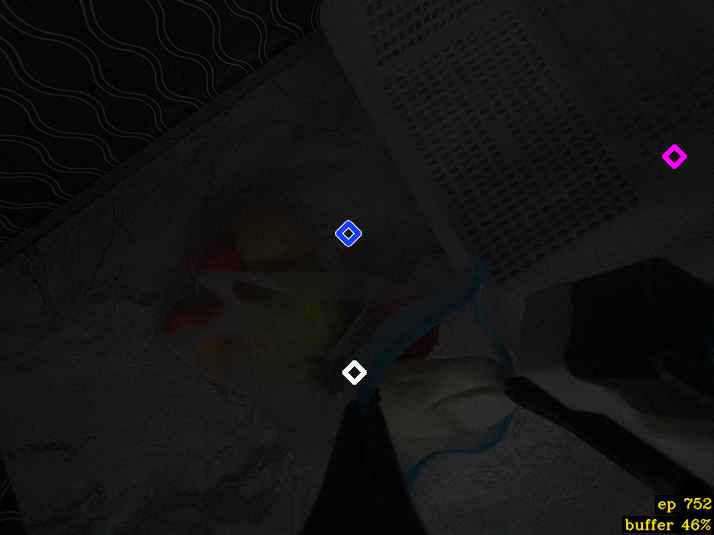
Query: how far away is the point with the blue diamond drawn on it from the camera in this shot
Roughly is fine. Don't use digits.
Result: Thirty-five centimetres.
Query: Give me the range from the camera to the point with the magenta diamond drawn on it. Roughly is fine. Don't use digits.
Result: Twenty-seven centimetres.
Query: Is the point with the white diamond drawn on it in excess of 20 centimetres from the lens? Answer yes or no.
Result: No.
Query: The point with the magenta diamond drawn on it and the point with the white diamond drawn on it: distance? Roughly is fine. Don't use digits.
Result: Thirty-seven centimetres.
